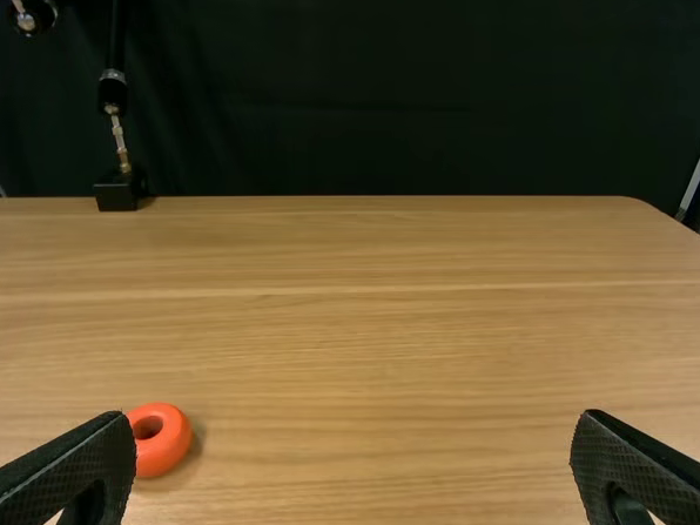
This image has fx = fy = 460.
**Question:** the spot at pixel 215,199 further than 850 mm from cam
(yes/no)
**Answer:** No

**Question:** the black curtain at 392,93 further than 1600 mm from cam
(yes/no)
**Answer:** No

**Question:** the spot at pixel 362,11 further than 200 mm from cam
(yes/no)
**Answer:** Yes

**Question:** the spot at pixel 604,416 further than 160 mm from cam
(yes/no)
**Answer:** No

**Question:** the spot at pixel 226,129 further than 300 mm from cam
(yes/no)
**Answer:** Yes

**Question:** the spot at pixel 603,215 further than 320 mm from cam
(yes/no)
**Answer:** Yes

